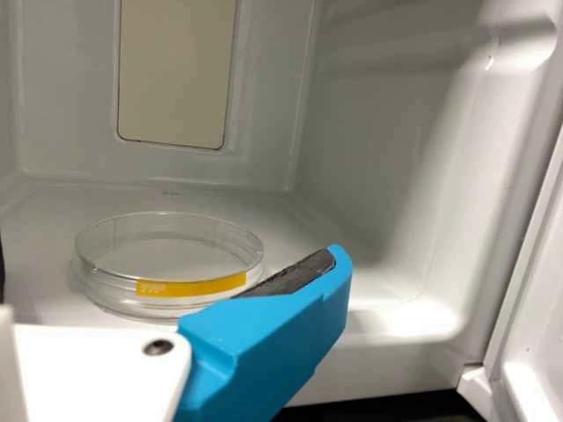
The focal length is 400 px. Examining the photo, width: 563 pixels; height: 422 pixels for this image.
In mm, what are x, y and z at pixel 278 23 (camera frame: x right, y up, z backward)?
(-2, 180, -382)

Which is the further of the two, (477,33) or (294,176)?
(294,176)

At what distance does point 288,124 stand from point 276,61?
0.06m

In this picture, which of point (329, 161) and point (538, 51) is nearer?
point (538, 51)

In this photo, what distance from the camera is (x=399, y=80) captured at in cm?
24.9

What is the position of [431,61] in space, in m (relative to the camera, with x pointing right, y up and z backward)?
(0.084, 0.082, -0.220)

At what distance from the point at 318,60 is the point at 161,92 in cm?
15.2

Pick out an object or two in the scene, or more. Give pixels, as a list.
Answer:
- petri dish (168, 273)

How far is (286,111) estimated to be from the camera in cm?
41.4

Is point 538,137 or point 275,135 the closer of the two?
point 538,137

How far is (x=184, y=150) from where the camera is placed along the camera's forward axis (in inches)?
14.94

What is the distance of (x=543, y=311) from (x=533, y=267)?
1.7 cm

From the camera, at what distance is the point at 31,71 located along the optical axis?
1.109 ft

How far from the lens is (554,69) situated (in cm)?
15.5

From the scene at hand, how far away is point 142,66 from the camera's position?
14.43 inches

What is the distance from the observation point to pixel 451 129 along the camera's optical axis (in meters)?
0.20

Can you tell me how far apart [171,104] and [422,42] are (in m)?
0.25

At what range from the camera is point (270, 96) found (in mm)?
407
